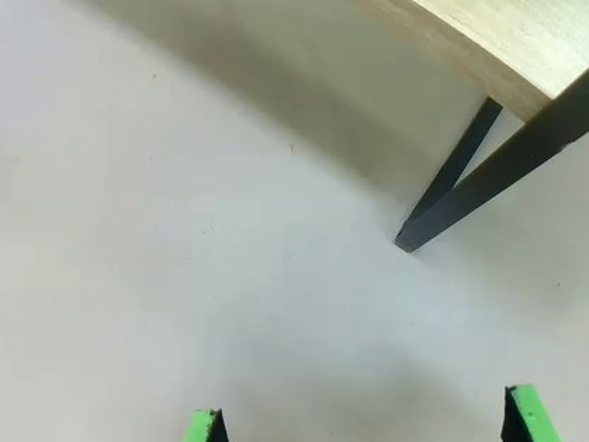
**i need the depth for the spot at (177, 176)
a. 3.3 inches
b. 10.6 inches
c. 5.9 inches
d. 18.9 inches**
b. 10.6 inches

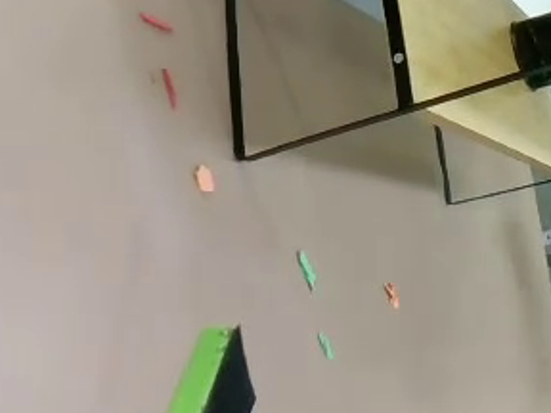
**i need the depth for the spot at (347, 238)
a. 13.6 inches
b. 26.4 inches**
b. 26.4 inches

